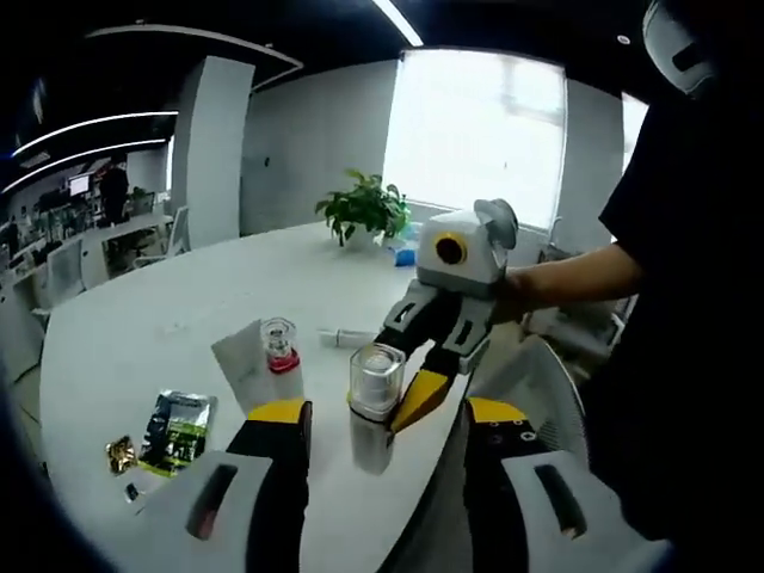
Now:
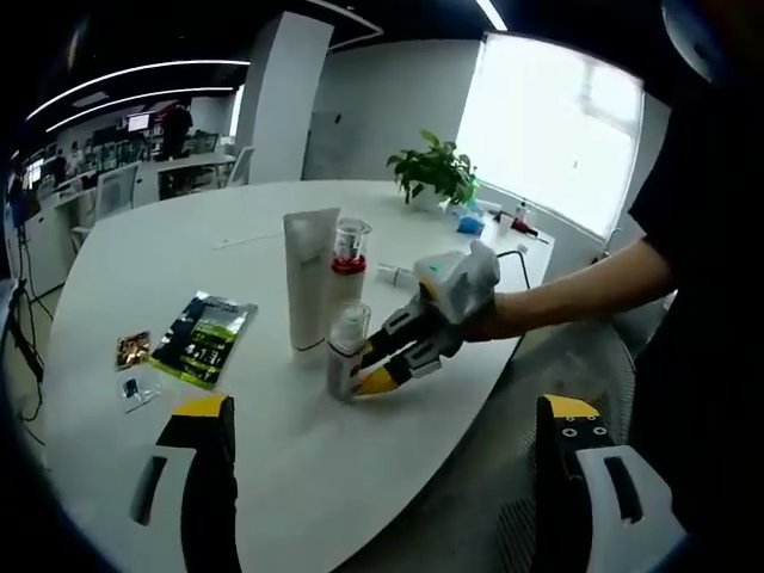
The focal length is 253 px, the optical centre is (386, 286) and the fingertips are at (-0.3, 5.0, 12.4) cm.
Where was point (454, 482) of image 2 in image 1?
[427, 524]
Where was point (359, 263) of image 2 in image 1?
[293, 358]
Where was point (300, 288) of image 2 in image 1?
[243, 397]
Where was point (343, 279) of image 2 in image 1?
[281, 378]
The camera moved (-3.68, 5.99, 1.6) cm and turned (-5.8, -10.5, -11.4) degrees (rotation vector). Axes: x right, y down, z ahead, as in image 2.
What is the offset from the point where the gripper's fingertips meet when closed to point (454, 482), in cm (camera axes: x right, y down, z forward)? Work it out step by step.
Same point in image 1: (427, 524)
Lens distortion: too large to triangulate
Estimated depth ≈ 19.6 cm
Right of the camera ≈ 7.0 cm
Down from the camera ≈ 20.3 cm
Offset = (right, down, depth) - fingertips = (7.0, 20.3, 19.6) - (-0.3, 5.0, 12.4) = (7.3, 15.3, 7.2) cm
Would the fingertips close on that exact spot? no
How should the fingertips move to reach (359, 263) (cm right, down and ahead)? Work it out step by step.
Same point in image 1: (293, 358)
Lens distortion: too large to triangulate
Estimated depth ≈ 26.8 cm
Right of the camera = (x - centre x) * depth / focal length = (359 - 386) * 26.8 / 253 = -2.9 cm
Down from the camera = (y - centre y) * depth / focal length = (263 - 286) * 26.8 / 253 = -2.4 cm
Offset = (right, down, depth) - fingertips = (-2.9, -2.4, 26.8) - (-0.3, 5.0, 12.4) = (-2.6, -7.4, 14.4) cm
Would the fingertips close on that exact spot? no
